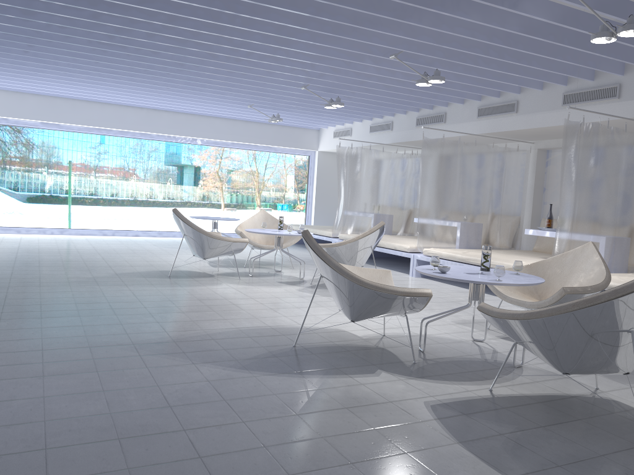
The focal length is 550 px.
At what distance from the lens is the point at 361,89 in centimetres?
758

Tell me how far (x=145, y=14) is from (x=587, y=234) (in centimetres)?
468

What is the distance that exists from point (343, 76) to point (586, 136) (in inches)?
111

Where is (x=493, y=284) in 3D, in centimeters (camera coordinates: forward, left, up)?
(323, -104, -27)

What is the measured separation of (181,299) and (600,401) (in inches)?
132

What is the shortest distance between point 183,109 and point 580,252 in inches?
312

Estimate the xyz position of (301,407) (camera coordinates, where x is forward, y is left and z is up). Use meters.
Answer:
(2.52, 0.07, -0.78)

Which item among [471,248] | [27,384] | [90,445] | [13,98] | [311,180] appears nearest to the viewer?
[90,445]

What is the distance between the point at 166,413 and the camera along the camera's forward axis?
236 centimetres

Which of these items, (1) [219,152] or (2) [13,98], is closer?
(2) [13,98]

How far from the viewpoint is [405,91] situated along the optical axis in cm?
749

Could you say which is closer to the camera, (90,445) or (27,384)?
(90,445)

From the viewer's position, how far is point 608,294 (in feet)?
7.64

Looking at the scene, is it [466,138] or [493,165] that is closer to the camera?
[493,165]

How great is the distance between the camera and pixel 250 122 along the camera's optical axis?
11.3m

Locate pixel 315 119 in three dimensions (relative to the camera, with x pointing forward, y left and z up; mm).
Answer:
(10393, 29, 2244)

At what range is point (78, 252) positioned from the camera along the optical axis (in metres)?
7.64

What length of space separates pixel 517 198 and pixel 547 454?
6349 millimetres

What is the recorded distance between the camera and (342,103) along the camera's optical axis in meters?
7.46

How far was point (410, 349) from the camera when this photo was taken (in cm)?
365

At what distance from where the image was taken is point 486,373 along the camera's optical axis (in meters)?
3.21

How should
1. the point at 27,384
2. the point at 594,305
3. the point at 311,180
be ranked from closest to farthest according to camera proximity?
1. the point at 594,305
2. the point at 27,384
3. the point at 311,180

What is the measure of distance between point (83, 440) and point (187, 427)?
39cm
